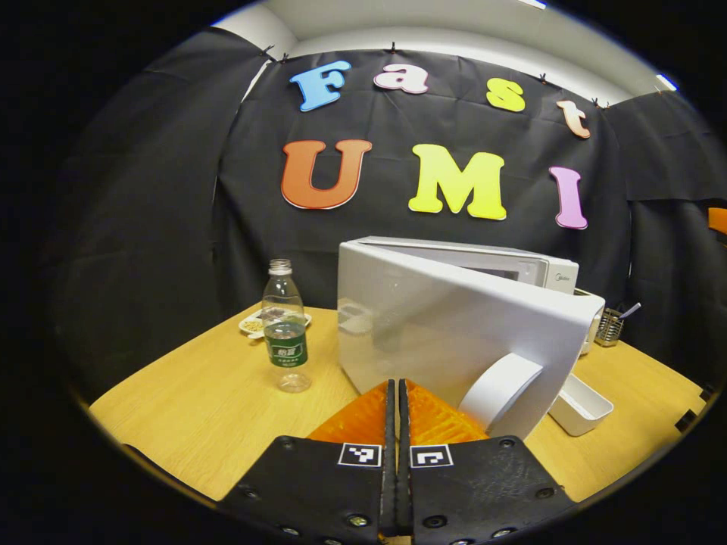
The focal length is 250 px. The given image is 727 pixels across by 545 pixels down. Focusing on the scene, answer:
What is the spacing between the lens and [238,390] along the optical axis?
11.68 inches

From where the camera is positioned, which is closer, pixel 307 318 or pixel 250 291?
pixel 307 318

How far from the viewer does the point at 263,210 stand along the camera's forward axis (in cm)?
72.8

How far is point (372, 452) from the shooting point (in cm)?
6.5

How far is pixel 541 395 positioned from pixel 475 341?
5.6 centimetres

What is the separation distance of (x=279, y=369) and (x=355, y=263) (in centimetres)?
20.2

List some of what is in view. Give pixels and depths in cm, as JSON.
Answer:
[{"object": "handle", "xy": [503, 386], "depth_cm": 9.1}, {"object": "microwave door", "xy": [453, 333], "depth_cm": 14.5}]

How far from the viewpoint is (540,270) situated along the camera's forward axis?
1.008ft

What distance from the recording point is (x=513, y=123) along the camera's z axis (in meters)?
0.646

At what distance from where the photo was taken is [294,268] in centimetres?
75.7

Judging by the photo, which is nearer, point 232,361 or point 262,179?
point 232,361

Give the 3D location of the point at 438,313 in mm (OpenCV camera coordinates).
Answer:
(51, 33, 159)

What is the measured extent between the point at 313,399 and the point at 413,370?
0.203 m

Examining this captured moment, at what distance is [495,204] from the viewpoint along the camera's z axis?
715 millimetres

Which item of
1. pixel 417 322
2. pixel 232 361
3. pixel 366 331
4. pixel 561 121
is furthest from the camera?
pixel 561 121

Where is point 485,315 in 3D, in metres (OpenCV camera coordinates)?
(0.069, 0.028, 0.124)

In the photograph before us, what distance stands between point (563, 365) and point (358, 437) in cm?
10.4

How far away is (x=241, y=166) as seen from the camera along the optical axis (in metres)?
0.700
